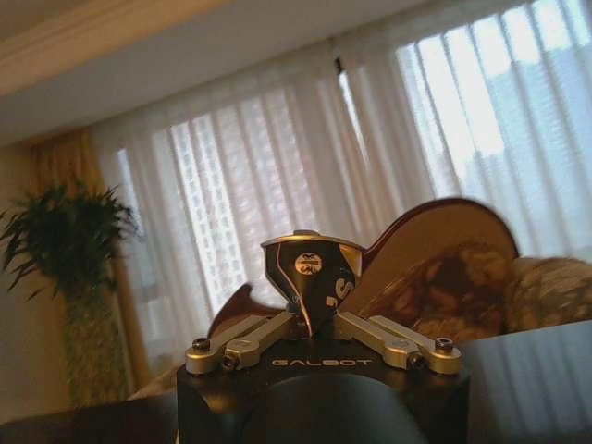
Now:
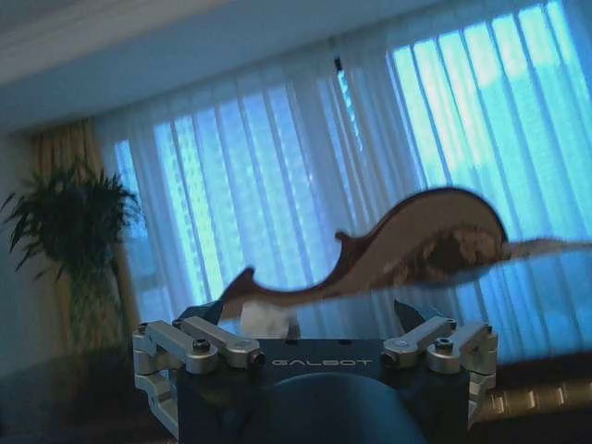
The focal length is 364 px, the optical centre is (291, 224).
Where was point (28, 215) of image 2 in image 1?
[20, 234]
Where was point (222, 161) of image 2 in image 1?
[220, 170]
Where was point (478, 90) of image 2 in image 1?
[488, 88]
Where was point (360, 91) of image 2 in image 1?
[362, 92]
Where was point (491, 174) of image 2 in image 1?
[503, 178]
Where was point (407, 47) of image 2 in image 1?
[411, 44]
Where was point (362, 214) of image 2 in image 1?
[366, 223]
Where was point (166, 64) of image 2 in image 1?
[157, 72]
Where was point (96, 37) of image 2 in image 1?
[82, 49]
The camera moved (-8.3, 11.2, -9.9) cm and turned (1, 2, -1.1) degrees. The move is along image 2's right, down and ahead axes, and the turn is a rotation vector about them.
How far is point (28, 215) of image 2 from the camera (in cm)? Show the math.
In image 1: (20, 234)
Lens distortion: small
Corrected for the turn = (20, 234) rotated by (-1, -2, 1.1) degrees = (-1, 235)
Disparity in x = -1 − 28 = -29 px
Pixels from centre = -1 − 291 = -292 px
Depth = (focal length × move right − pixels from centre × move ahead) ÷ disparity = (364 × (-8.3) − (-292) × (-9.9)) ÷ (-29) = (-3021.2 − 2890.8) ÷ (-29) = -5912 ÷ (-29) = 203.9 cm
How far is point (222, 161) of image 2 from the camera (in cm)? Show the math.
In image 1: (220, 170)
Lens distortion: small
Corrected for the turn = (220, 170) rotated by (-1, -2, 1.1) degrees = (208, 175)
Disparity in x = 208 − 222 = -14 px
Pixels from centre = 208 − 291 = -83 px
Depth = (focal length × move right − pixels from centre × move ahead) ÷ disparity = (364 × (-8.3) − (-83) × (-9.9)) ÷ (-14) = (-3021.2 − 821.7) ÷ (-14) = -3842.9 ÷ (-14) = 274.5 cm
